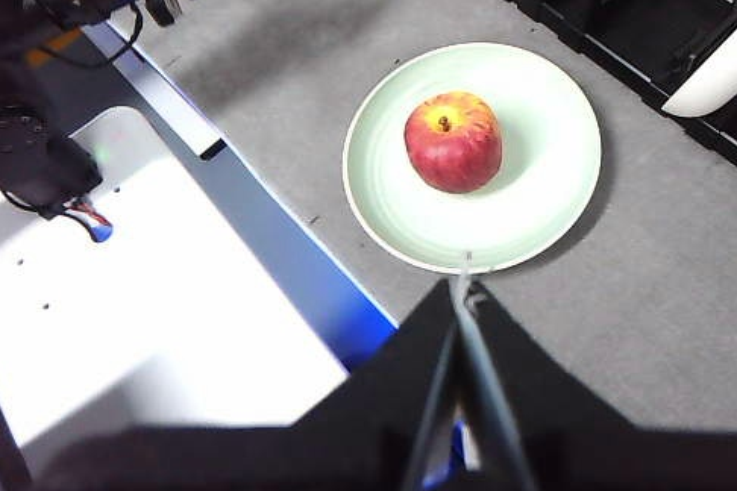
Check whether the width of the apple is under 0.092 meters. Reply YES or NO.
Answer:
YES
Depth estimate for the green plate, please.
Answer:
0.527 meters
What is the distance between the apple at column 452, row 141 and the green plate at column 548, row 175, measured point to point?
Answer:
0.092 meters
